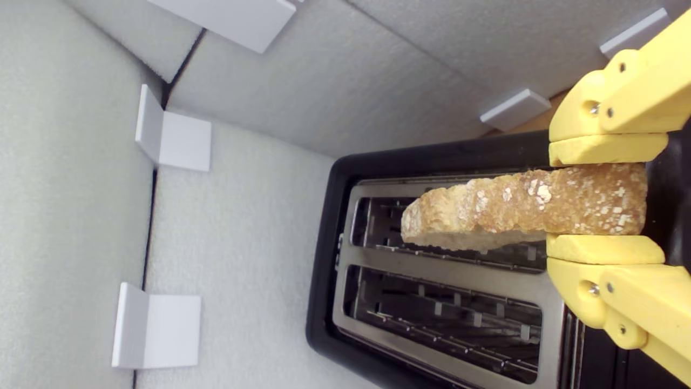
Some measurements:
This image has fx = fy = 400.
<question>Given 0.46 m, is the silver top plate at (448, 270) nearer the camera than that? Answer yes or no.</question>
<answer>yes</answer>
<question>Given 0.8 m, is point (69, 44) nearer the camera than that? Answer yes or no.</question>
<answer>yes</answer>
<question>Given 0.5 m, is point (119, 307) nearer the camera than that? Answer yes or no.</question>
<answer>yes</answer>
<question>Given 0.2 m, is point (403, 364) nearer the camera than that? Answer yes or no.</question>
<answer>no</answer>
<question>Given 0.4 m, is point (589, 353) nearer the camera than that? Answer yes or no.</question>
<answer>yes</answer>
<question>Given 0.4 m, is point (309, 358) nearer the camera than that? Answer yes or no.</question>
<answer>no</answer>
